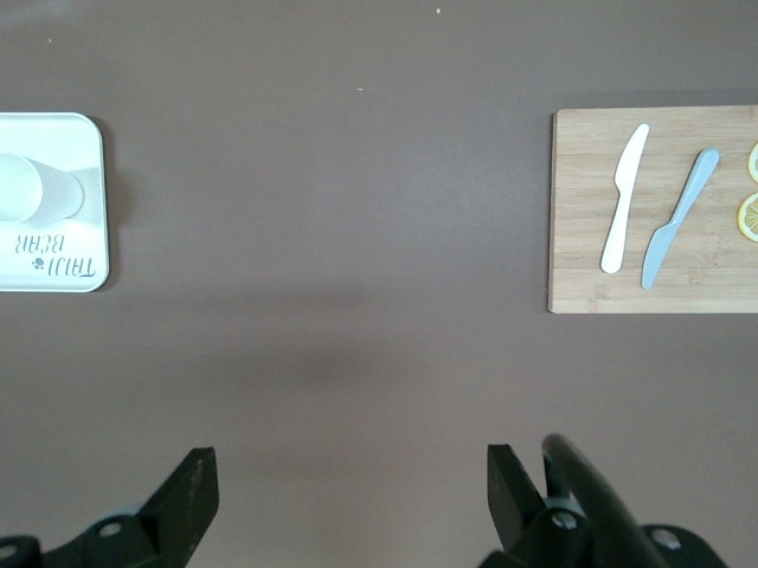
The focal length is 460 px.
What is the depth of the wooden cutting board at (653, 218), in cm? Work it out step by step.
Actual span ≈ 23.6 cm
Edge pixels: (653, 108), (653, 311)
Apparent span = 311 - 108 = 203 px
Distance from the camera = focal length · actual span / apparent span = 460 · 23.6 / 203 = 53.5 cm
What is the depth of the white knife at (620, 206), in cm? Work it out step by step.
Actual span ≈ 17.0 cm
Edge pixels: (607, 272), (637, 126)
Apparent span = √((637 - 607)² + (272 - 126)²) = 149 px
Distance from the camera = focal length · actual span / apparent span = 460 · 17.0 / 149 = 52.5 cm
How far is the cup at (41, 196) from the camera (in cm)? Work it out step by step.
Actual span ≈ 6.2 cm
Edge pixels: (41, 163), (41, 219)
Apparent span = 219 - 163 = 56 px
Distance from the camera = focal length · actual span / apparent span = 460 · 6.2 / 56 = 50.9 cm
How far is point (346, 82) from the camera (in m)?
0.544
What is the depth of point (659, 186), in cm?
52.6
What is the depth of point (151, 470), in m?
0.607
